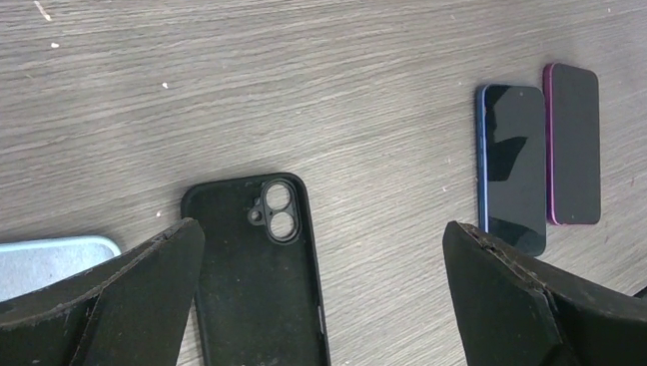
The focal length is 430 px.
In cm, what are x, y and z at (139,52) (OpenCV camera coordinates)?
(-10.2, -7.3, 24.1)

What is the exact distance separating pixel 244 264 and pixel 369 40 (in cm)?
17.6

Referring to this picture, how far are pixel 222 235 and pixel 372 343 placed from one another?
13.3cm

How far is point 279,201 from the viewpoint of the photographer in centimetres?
27.5

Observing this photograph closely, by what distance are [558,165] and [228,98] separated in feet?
0.95

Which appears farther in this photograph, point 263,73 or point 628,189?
point 628,189

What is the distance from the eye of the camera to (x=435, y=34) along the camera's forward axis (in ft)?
1.07

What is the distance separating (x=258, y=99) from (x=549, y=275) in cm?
21.2

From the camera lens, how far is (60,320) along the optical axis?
0.233 ft

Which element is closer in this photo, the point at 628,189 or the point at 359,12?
the point at 359,12

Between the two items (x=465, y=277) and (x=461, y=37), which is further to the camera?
(x=461, y=37)

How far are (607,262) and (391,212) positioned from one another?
26.2 cm

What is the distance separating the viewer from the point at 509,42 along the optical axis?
0.36 metres

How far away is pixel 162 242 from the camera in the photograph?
0.12m

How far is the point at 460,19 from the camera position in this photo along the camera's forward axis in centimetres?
33.8

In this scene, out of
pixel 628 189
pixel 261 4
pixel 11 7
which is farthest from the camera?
pixel 628 189

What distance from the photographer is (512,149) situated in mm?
352

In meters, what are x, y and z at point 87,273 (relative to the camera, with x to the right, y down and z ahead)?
(-0.053, 0.020, 0.098)

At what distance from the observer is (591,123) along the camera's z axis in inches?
15.51

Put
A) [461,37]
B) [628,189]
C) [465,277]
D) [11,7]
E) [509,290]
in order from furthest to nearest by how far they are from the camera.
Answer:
[628,189] → [461,37] → [11,7] → [465,277] → [509,290]

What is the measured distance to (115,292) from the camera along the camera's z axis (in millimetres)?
89

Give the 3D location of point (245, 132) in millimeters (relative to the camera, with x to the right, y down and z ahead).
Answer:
(-48, -31, 266)

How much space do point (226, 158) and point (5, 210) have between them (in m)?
0.11
